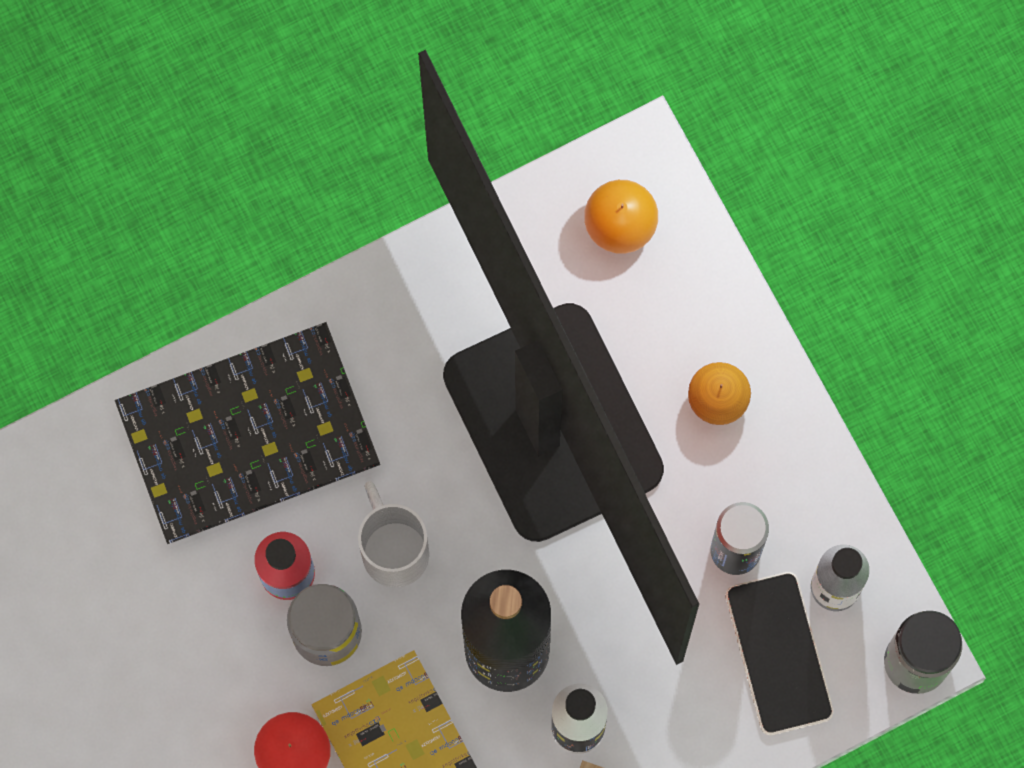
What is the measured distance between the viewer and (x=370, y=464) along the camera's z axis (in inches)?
152.23

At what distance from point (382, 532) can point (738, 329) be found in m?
0.43

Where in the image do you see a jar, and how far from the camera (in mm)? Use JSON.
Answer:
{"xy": [923, 652], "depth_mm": 3691}

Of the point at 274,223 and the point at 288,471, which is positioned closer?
the point at 288,471

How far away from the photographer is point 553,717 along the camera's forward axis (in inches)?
145.48

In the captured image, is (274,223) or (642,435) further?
(274,223)

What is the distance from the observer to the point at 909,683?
3.77 meters

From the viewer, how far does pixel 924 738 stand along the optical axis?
175.02 inches

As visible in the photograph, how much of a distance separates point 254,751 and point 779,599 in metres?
0.56

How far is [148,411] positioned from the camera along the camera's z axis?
3.88m

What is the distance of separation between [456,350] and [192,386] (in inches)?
11.01

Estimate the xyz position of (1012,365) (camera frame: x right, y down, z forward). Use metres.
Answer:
(0.613, -0.023, 4.546)

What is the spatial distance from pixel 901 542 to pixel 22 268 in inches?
50.24

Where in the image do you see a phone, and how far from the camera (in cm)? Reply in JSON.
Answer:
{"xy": [779, 653], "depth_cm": 382.6}

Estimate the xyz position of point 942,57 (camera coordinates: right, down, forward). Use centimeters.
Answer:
(53.8, -40.8, 463.3)

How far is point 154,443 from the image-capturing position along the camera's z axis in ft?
12.70

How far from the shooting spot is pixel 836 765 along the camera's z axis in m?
4.44

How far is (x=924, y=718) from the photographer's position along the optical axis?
4.45m
